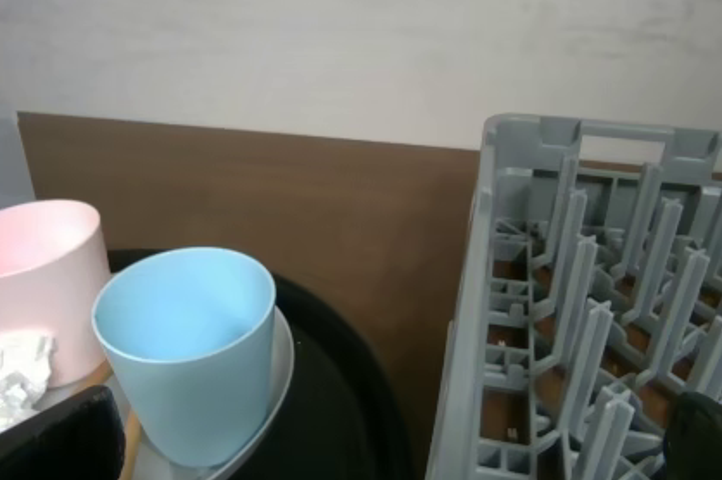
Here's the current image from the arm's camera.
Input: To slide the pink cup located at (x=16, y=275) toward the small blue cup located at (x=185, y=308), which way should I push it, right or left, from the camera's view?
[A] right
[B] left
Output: [A]
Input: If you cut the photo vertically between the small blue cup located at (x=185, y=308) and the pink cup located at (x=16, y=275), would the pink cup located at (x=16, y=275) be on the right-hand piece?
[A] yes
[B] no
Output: [B]
